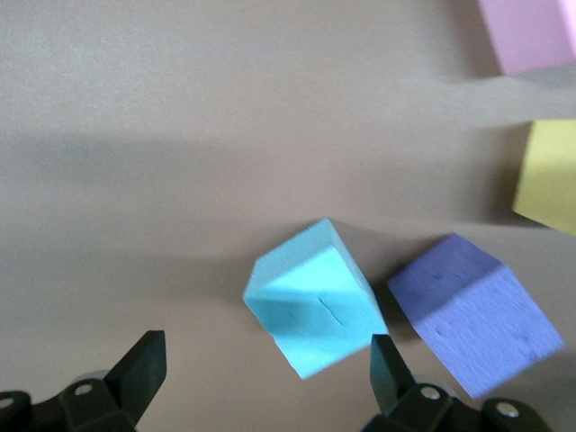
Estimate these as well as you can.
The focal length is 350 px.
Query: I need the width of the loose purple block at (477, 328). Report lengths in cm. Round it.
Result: 6 cm
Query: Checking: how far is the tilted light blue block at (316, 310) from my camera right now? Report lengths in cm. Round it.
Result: 18 cm
